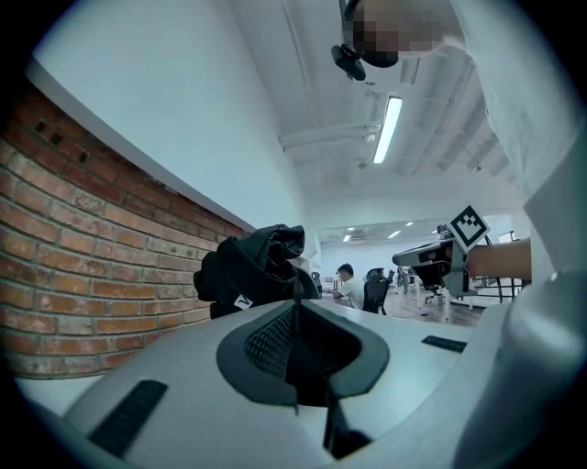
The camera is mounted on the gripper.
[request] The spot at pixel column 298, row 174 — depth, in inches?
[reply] 104.5 in
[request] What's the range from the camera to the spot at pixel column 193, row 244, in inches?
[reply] 22.5 in
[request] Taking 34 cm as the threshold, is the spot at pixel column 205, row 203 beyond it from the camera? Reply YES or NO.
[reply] YES
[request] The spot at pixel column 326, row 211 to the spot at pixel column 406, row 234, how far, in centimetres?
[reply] 484.5 cm
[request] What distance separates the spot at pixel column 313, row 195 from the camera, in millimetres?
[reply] 3153 mm
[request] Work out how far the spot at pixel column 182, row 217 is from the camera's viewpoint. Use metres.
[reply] 0.523 m
